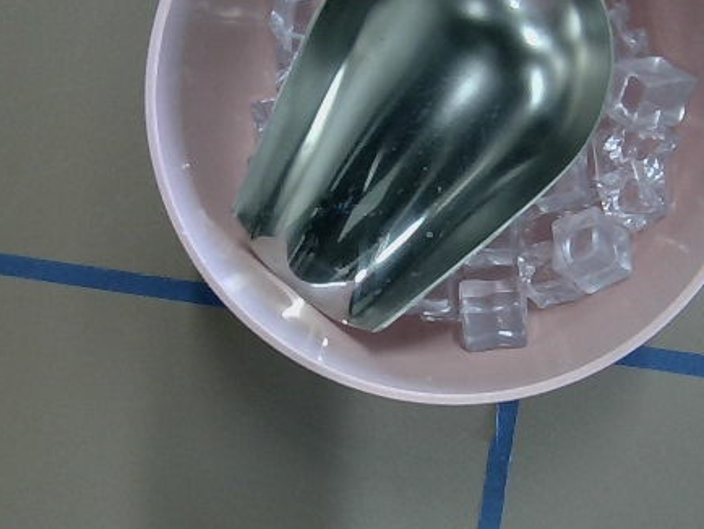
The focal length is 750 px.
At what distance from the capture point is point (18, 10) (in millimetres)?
350

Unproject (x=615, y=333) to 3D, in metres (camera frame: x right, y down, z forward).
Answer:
(0.088, 0.023, 0.247)

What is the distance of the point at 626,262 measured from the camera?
274 mm

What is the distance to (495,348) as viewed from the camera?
11.10 inches

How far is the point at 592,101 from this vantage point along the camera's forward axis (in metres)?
0.239

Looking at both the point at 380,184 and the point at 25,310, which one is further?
the point at 25,310

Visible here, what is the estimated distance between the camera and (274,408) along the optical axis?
33.8 centimetres

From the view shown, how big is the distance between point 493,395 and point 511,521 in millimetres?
119

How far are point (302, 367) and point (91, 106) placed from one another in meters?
0.152

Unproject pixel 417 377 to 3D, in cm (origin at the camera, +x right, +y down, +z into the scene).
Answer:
(2.3, 3.9, 25.5)

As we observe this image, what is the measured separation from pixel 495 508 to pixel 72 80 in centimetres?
27.1

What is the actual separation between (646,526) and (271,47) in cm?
26.0

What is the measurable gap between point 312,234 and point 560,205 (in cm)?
9.5

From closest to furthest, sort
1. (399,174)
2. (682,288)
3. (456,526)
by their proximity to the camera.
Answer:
(682,288), (399,174), (456,526)

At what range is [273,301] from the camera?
0.870 feet

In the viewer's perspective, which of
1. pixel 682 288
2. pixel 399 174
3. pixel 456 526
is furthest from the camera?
pixel 456 526

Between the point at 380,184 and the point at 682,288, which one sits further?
the point at 380,184

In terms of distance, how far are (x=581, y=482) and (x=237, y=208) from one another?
0.630ft

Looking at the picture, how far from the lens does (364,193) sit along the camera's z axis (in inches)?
10.46

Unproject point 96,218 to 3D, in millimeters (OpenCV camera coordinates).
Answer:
(-115, -21, 346)

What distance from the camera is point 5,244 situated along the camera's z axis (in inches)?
13.71

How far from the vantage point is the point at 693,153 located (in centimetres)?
27.0

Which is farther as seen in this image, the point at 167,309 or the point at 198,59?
the point at 167,309
